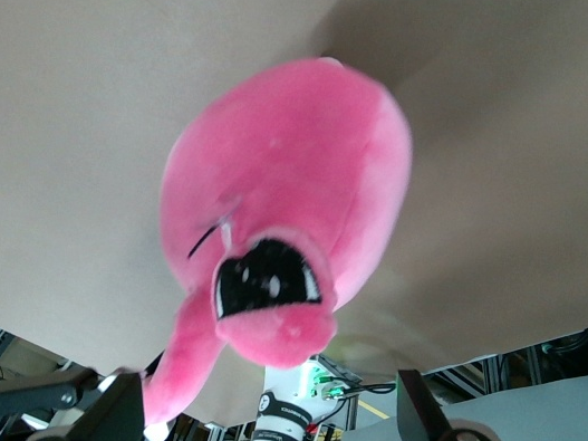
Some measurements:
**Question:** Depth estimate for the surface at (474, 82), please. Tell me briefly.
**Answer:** The surface at (474, 82) is at a depth of 0.497 m.

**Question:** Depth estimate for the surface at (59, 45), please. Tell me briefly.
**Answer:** The surface at (59, 45) is at a depth of 0.575 m.

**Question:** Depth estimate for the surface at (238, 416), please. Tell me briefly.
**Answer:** The surface at (238, 416) is at a depth of 1.464 m.

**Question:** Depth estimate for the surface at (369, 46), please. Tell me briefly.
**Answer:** The surface at (369, 46) is at a depth of 0.494 m.

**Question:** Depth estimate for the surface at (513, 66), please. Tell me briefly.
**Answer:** The surface at (513, 66) is at a depth of 0.476 m.

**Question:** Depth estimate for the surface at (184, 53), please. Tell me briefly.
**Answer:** The surface at (184, 53) is at a depth of 0.547 m.

